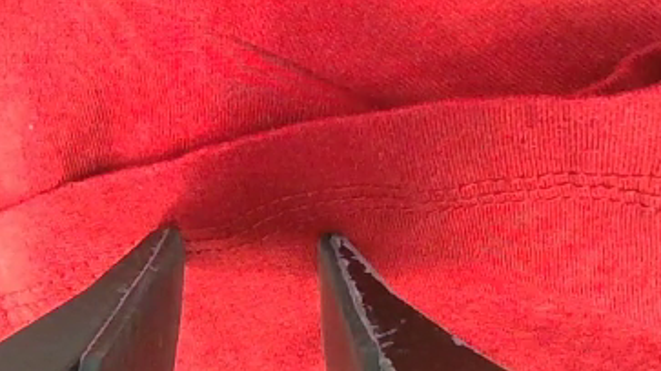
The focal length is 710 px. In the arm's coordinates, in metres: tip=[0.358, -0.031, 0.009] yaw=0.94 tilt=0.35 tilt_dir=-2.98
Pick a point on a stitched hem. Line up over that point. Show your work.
Stitched hem: at (423, 179)
Going straight down, the gripper lands at: (249, 246)
Gap right in the image ~ 0.033 m
Gap up in the image ~ 0.023 m
Image right, in the arm's axes = (cos(yaw), sin(yaw)) = (cos(0.94), sin(0.94)) = (0.590, 0.808)
Image up, in the arm's axes = (-sin(yaw), cos(yaw)) = (-0.808, 0.590)
Move = gap right * image right + gap up * image up = 0.033 * (0.590, 0.808) + 0.023 * (-0.808, 0.590) = (0.001, 0.040) m
Target = tip + move = (0.358, -0.031) + (0.001, 0.040) = (0.359, 0.009) m
Length of the move = sqrt(0.001**2 + 0.040**2) = 0.040 m
Lined up already (within 0.02 m)? 0.040 >= 0.02, so no
